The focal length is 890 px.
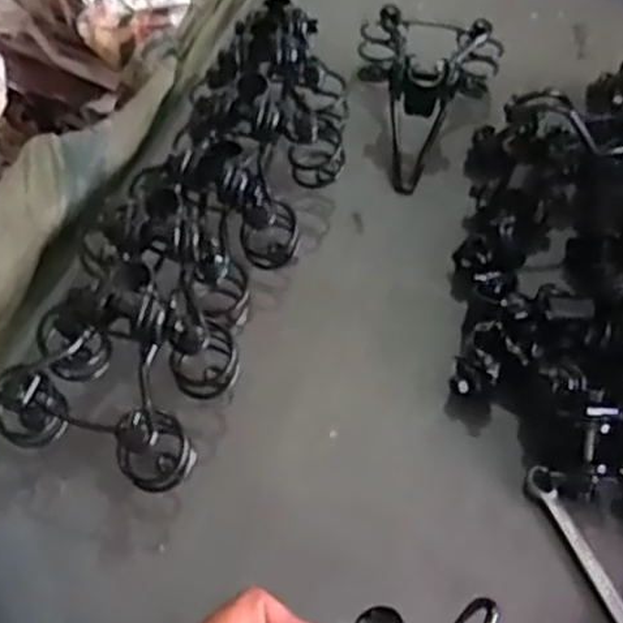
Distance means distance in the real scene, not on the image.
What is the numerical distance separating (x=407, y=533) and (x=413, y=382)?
120 millimetres

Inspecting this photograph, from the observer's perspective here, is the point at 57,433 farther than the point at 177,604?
Yes

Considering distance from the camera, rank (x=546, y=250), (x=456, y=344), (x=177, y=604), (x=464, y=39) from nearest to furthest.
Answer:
(x=177, y=604), (x=456, y=344), (x=546, y=250), (x=464, y=39)

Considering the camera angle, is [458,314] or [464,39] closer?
[458,314]

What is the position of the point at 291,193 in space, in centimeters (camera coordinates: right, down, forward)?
(-1.7, -9.6, 73.4)

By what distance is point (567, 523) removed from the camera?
1.824ft

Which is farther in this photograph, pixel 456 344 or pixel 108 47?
pixel 108 47

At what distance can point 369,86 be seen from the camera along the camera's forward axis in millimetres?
831

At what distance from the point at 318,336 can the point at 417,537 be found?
0.172 meters

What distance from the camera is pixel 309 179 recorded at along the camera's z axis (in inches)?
28.16

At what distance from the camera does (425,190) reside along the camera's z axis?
749mm

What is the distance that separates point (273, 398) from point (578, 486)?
20.7 centimetres

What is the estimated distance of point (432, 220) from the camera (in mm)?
729

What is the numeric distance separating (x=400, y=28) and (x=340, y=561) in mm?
489

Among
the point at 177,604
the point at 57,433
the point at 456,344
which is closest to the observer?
the point at 177,604

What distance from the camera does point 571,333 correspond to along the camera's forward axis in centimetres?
62.0

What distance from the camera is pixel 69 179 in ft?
2.386

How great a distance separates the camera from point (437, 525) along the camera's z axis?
54.6 centimetres

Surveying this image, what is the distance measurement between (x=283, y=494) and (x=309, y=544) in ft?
0.127

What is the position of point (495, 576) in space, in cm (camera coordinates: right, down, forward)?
(11.1, 16.0, 53.1)

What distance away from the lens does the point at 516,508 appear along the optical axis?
1.848ft

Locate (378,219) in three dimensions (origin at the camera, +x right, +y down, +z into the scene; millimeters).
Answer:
(55, -74, 728)

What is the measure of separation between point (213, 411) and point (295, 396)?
2.24 inches
